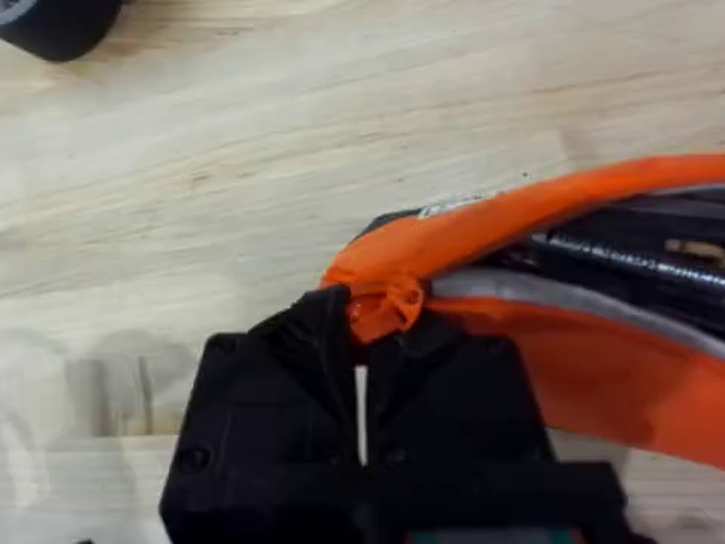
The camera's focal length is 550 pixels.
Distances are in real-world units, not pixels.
Point (112,198) and point (689,520) sit about 34.4 centimetres from each other.
Looking at point (24,41) and point (541,73), the camera sits closer to point (541,73).
In this image, the depth of point (689,520) is roughly 23.2 centimetres.
In camera coordinates, point (138,419) has a depth of 32.3 centimetres.
The 3D distance between point (391,88) and point (138,419) comes to 23.6 centimetres.
Going straight from point (334,55) to point (541,73) covers 10.9 centimetres.
The estimated depth of point (112,198) from the camera is 34.0 centimetres.
Looking through the camera, point (334,55) is about 29.8 centimetres away.
